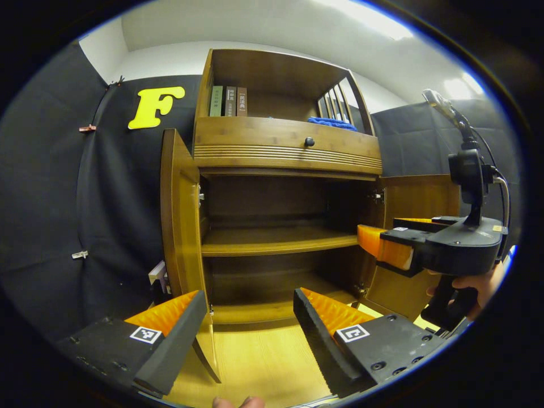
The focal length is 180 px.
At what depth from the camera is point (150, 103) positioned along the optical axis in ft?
2.138

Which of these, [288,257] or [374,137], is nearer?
[374,137]

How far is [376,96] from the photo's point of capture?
129.2 centimetres

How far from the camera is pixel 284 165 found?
1.362ft

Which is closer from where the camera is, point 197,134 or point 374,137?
point 197,134

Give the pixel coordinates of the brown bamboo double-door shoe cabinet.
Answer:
(278, 226)

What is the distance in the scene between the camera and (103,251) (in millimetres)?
564

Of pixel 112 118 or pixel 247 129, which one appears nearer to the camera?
pixel 247 129

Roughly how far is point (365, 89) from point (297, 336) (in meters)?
2.082

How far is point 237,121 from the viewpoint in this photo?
1.289 feet

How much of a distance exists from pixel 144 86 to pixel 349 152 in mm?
1105

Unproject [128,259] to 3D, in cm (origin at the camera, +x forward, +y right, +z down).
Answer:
(63.0, -67.8, 30.5)

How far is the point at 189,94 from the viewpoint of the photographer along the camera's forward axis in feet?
2.443

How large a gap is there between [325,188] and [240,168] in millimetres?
555

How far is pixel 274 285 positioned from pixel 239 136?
2.198 ft

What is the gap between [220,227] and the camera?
0.701 meters

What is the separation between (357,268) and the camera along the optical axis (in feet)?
1.913

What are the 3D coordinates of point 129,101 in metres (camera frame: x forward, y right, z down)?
(0.594, -0.733, -0.644)
